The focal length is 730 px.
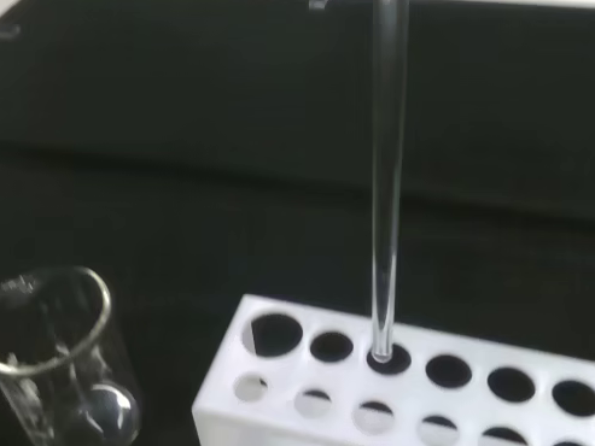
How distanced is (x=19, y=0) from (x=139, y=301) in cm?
51.9

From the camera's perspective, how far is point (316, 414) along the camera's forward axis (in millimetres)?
338

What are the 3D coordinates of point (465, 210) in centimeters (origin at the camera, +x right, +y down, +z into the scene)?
(12.7, -1.0, 55.6)

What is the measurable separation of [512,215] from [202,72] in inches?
13.25

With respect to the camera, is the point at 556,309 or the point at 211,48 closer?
the point at 556,309

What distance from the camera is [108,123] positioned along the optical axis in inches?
26.19

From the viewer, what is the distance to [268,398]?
34.6 cm

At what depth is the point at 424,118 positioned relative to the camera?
64.3 cm

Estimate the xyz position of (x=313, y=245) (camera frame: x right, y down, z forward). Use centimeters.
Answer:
(1.1, 1.6, 53.9)

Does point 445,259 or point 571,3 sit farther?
point 571,3

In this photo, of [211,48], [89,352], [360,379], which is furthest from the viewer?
[211,48]

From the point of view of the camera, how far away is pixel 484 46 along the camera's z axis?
0.724m

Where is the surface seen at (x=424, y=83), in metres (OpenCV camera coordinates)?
(0.118, -0.130, 0.682)

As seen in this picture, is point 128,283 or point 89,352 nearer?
point 89,352

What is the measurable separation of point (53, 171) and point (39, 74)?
165 millimetres

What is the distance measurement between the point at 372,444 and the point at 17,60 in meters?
0.596

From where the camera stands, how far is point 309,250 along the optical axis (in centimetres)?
53.6

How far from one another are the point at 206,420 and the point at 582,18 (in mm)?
607

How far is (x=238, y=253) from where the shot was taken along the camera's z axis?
0.537m

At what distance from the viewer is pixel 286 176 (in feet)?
1.961

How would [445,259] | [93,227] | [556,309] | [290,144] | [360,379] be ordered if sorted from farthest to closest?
1. [290,144]
2. [93,227]
3. [445,259]
4. [556,309]
5. [360,379]

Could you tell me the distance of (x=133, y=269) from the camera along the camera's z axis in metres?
0.533

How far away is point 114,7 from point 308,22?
0.738 ft
